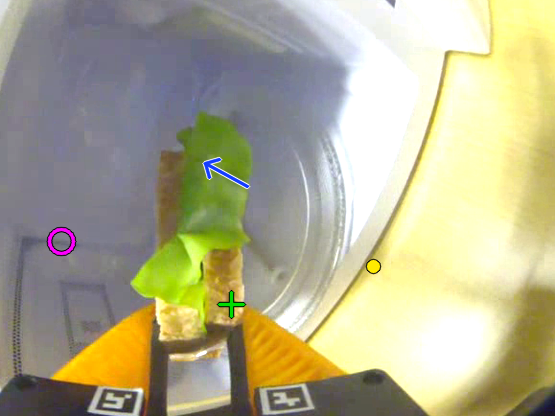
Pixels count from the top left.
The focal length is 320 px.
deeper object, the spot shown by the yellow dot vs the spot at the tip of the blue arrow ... spot shown by the yellow dot
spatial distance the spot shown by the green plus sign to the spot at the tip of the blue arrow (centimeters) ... 6
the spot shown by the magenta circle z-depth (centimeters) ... 29
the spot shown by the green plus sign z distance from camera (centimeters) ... 11
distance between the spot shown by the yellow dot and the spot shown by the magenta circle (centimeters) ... 32
